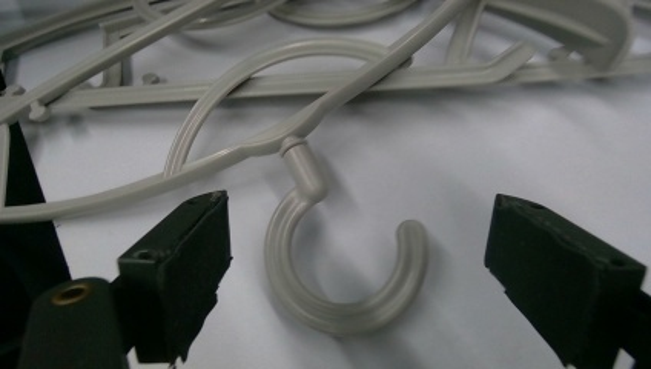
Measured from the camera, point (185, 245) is 7.0 cm away.
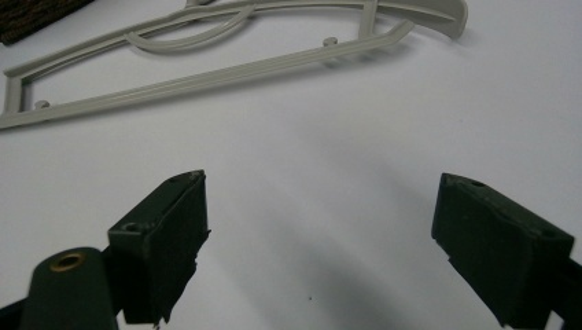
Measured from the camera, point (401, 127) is 18.3 cm away.
